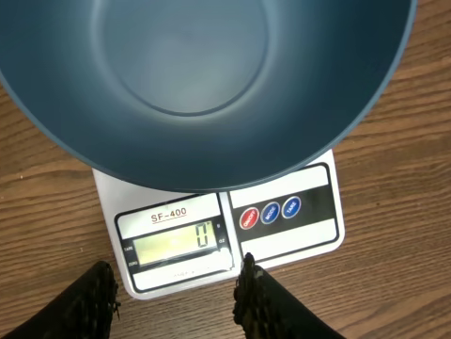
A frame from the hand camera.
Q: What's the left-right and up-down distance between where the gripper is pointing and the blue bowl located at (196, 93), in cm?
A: right: 0.9 and up: 3.3
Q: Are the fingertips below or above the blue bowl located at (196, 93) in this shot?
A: below
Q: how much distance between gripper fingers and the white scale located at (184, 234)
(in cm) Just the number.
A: 10.2
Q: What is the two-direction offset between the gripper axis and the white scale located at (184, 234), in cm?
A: right: 0.2 and down: 5.2
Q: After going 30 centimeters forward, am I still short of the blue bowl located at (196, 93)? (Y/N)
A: N
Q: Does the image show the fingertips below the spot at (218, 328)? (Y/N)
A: N
